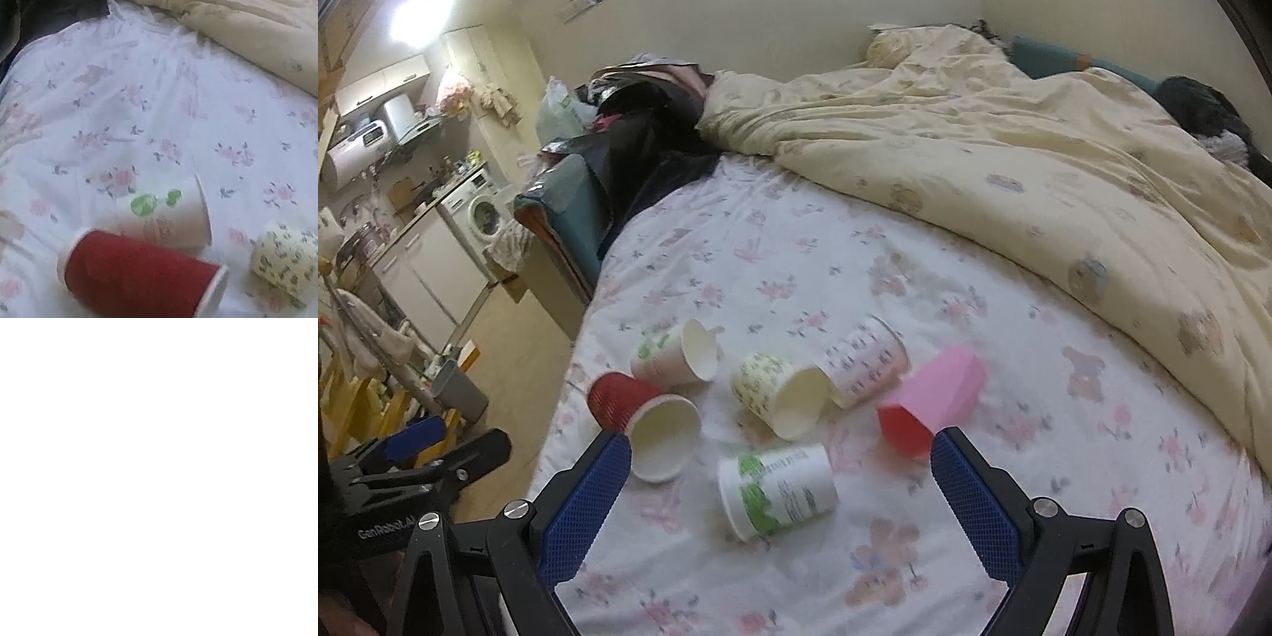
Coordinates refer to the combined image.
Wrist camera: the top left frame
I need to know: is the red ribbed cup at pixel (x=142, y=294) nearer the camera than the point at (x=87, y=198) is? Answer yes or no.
Yes.
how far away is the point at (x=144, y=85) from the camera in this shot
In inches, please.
About 21.8 in.
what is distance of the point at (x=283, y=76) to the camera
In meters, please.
About 0.610 m.
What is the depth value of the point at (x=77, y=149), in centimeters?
About 43.8 cm.
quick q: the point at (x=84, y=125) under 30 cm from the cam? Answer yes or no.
No.
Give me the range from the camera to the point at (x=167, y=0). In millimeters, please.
About 782 mm.
